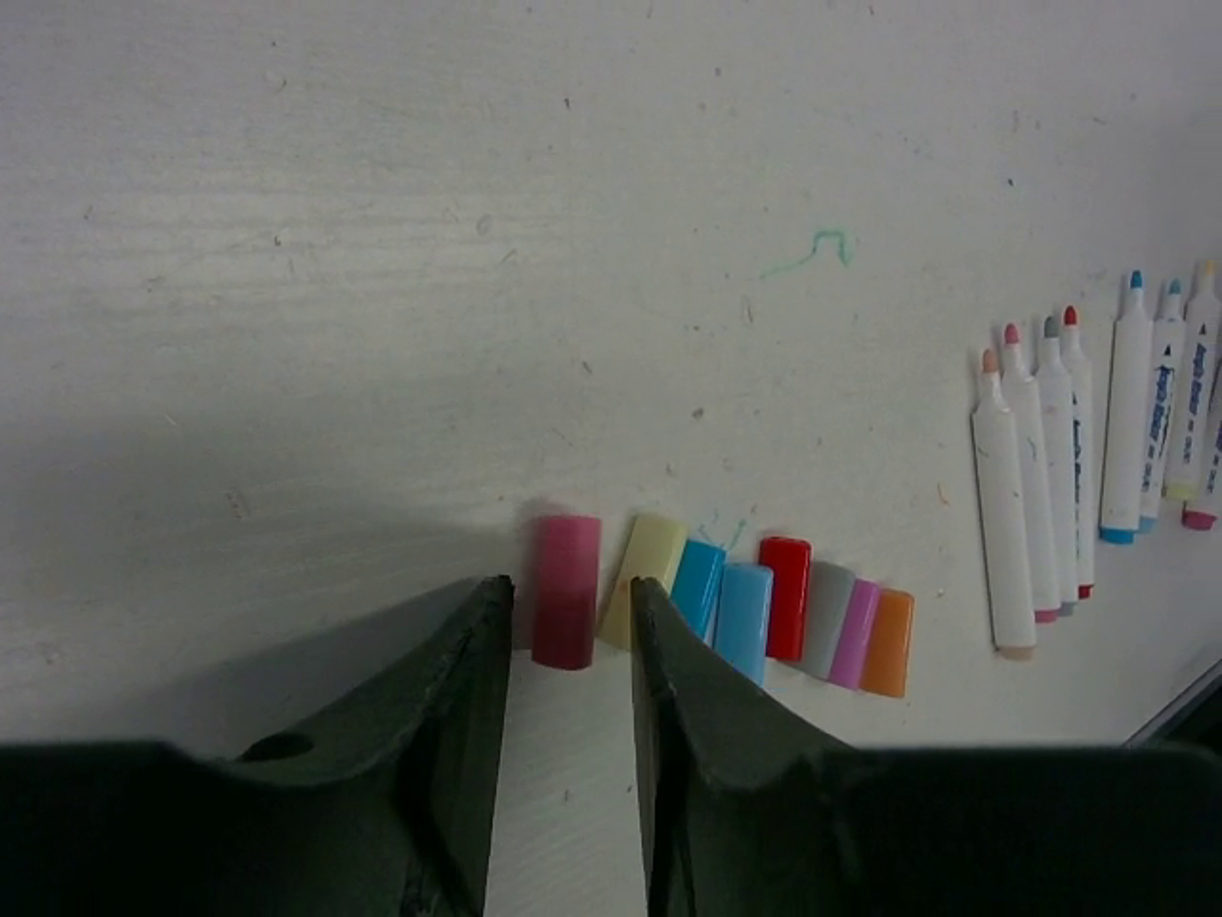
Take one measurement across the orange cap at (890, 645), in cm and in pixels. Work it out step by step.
Real span ≈ 3.0 cm
Endpoints: (880, 694), (901, 593)
Span in pixels = √((901 - 880)² + (694 - 593)²) = 103 px
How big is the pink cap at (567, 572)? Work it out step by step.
Real span ≈ 3.1 cm
Endpoints: (564, 667), (569, 516)
Span in pixels = √((569 - 564)² + (667 - 516)²) = 151 px
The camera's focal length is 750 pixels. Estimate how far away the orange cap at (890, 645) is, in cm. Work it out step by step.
Distance = focal length × real span / span in pixels = 750 × 3.0 / 103 = 21.8 cm
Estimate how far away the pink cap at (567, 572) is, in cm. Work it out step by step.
Distance = focal length × real span / span in pixels = 750 × 3.1 / 151 = 15.4 cm
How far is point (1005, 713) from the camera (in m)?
0.277
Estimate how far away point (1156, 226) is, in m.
0.320
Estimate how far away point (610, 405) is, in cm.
16.4
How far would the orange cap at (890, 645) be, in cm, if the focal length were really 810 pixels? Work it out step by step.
Distance = focal length × real span / span in pixels = 810 × 3.0 / 103 = 23.6 cm
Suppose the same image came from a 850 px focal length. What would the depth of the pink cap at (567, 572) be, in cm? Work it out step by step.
Distance = focal length × real span / span in pixels = 850 × 3.1 / 151 = 17.5 cm
